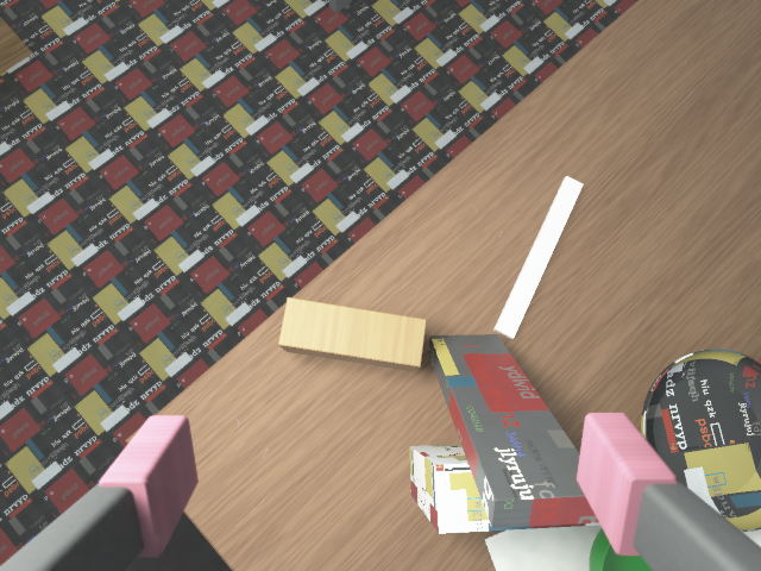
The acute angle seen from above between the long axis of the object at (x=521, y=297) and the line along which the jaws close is 62°.
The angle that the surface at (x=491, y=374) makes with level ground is 57°.
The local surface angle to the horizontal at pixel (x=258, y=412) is 0°.
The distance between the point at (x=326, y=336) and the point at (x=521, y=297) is 17.7 centimetres.
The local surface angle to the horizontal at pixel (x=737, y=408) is 0°.
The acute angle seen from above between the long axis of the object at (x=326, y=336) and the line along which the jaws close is 9°.
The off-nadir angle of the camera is 13°.
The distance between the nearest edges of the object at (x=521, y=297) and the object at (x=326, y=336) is 6.8 centimetres.
